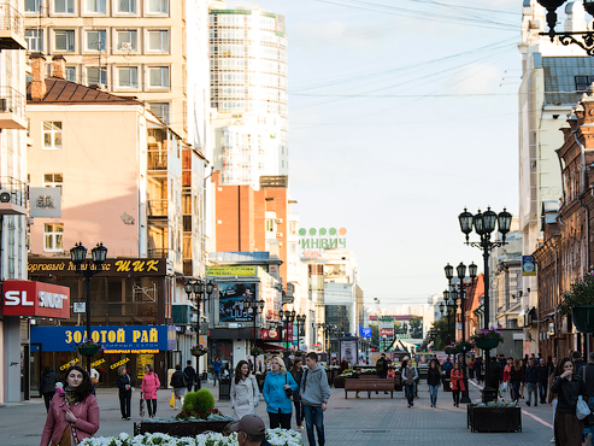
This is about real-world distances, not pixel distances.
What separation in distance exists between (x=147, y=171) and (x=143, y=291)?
733 cm

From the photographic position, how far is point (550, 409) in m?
36.0

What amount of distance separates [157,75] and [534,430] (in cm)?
5372

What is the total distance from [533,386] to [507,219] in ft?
29.1

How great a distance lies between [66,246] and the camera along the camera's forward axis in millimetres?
63323

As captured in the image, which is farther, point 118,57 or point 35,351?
point 118,57

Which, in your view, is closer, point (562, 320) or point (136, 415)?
point (136, 415)

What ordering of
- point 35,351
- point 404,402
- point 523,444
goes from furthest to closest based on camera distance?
point 35,351, point 404,402, point 523,444

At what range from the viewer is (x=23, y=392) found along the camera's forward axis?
166 ft

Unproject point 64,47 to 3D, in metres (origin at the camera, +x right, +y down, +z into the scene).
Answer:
(-14.94, -11.28, 75.99)

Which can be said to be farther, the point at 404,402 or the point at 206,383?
the point at 206,383

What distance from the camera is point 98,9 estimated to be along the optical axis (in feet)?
244

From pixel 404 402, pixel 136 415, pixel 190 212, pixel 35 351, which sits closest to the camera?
pixel 136 415

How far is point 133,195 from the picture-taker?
63.2 metres

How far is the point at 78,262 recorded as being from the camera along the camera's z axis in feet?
127

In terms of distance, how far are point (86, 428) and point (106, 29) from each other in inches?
2563

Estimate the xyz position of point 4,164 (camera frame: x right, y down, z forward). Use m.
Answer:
(-10.87, -2.16, 43.83)

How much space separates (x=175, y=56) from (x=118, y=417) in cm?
4442

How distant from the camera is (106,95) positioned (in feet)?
206

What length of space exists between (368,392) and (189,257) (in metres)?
23.6

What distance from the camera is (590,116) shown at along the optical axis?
56.0 metres

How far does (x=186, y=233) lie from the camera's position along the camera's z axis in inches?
2804

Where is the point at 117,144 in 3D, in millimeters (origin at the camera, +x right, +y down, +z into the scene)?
(-9565, -4199, 62594)
